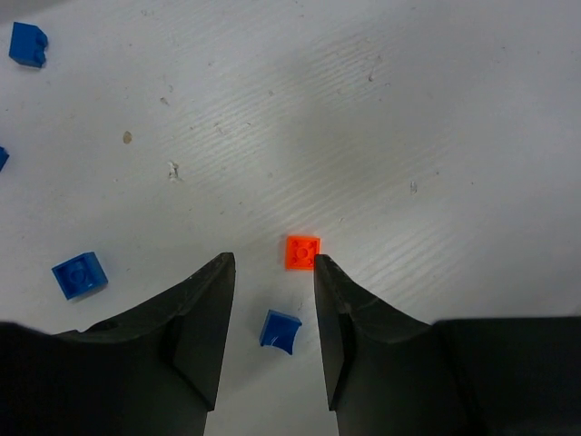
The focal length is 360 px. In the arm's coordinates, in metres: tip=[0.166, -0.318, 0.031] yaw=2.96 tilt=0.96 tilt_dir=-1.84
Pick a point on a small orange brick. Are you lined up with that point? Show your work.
Small orange brick: pixel (301, 249)
Going straight down, the gripper lands at: (274, 259)
Offset right in the picture ≈ 0.013 m
Offset up in the picture ≈ 0.004 m
Picture right, in the arm's axes = (cos(yaw), sin(yaw)) = (cos(2.96), sin(2.96)) = (-0.984, 0.181)
Picture up, in the arm's axes = (-sin(yaw), cos(yaw)) = (-0.181, -0.984)
Move = offset right * picture right + offset up * picture up = 0.013 * (-0.984, 0.181) + 0.004 * (-0.181, -0.984) = (-0.014, -0.002) m
Target = tip + move = (0.166, -0.318) + (-0.014, -0.002) = (0.152, -0.320) m
Length of the move = sqrt((-0.014)^2 + (-0.002)^2) = 0.014 m
Lined up (within 0.02 m)? 0.014 < 0.02, so yes
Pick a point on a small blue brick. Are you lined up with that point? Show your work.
Small blue brick: pixel (79, 276)
Going straight down, the gripper lands at: (274, 259)
Offset right in the picture ≈ -0.087 m
Offset up in the picture ≈ -0.007 m
Picture right, in the arm's axes = (cos(yaw), sin(yaw)) = (cos(2.96), sin(2.96)) = (-0.984, 0.181)
Picture up, in the arm's axes = (-sin(yaw), cos(yaw)) = (-0.181, -0.984)
Move = offset right * picture right + offset up * picture up = -0.087 * (-0.984, 0.181) + (-0.007) * (-0.181, -0.984) = (0.087, -0.009) m
Target = tip + move = (0.166, -0.318) + (0.087, -0.009) = (0.253, -0.327) m
Length of the move = sqrt(0.087^2 + (-0.009)^2) = 0.087 m
Lined up (within 0.02 m)? 0.087 >= 0.02, so no
